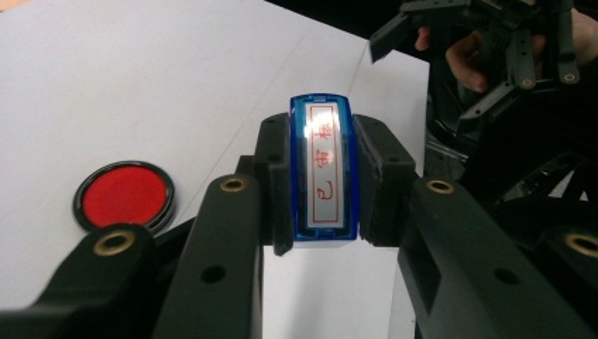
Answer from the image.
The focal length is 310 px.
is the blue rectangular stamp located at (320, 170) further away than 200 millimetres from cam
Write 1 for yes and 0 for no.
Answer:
0
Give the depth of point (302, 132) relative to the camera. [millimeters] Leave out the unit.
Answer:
107
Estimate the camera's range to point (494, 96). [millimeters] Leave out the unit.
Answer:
202
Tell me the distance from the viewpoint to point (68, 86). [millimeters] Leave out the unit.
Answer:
294
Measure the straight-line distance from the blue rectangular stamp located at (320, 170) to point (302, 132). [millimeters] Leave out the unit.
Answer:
15
